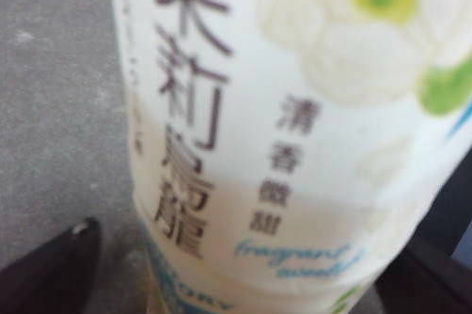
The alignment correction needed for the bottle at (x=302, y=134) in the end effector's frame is 7 mm right and 52 mm up.
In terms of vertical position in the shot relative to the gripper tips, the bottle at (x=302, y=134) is further up.
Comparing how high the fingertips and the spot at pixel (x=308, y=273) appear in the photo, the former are higher.
